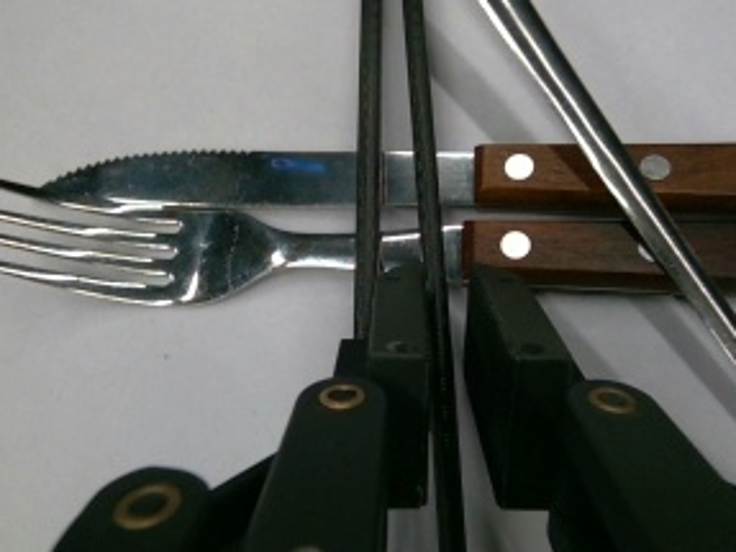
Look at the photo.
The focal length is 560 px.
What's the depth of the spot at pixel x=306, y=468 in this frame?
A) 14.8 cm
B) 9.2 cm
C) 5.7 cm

C) 5.7 cm

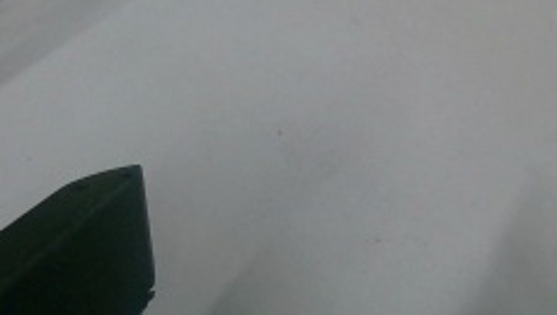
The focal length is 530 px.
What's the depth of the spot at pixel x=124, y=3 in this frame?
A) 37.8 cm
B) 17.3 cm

B) 17.3 cm

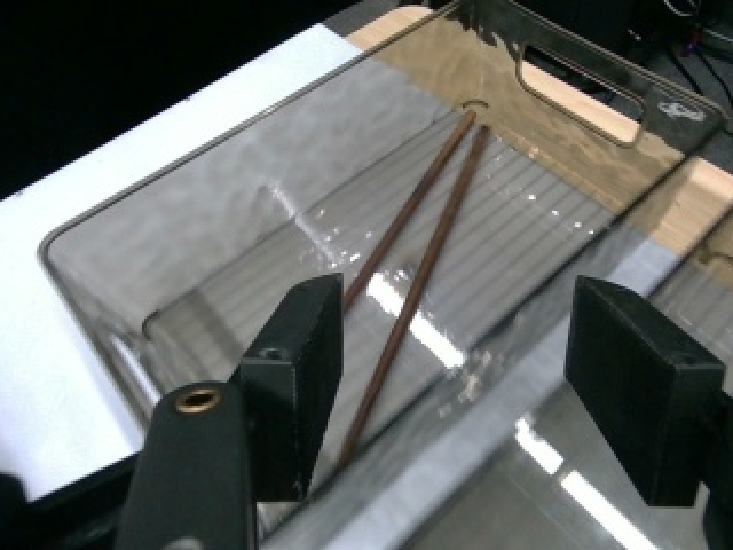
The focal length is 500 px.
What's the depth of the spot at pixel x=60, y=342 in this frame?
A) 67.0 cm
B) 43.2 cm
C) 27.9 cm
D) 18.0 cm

C) 27.9 cm

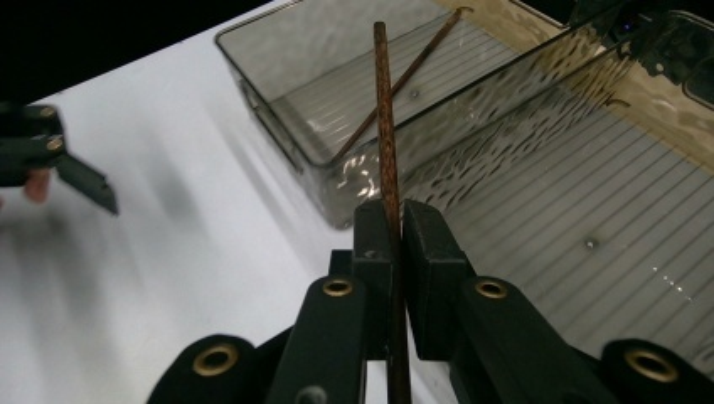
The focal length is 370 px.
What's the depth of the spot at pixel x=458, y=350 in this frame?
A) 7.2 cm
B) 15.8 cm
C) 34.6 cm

A) 7.2 cm

